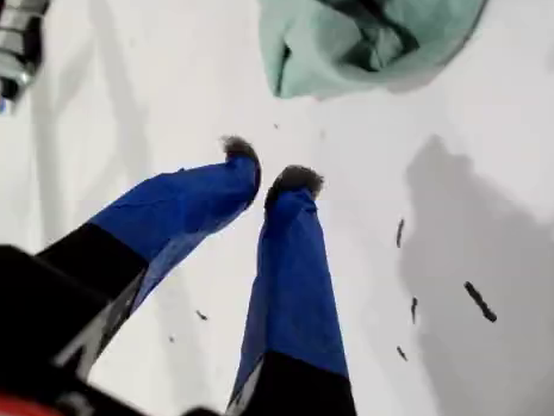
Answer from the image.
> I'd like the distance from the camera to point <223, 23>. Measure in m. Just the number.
0.324
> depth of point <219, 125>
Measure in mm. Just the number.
317
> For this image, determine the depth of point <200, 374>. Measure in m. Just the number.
0.316
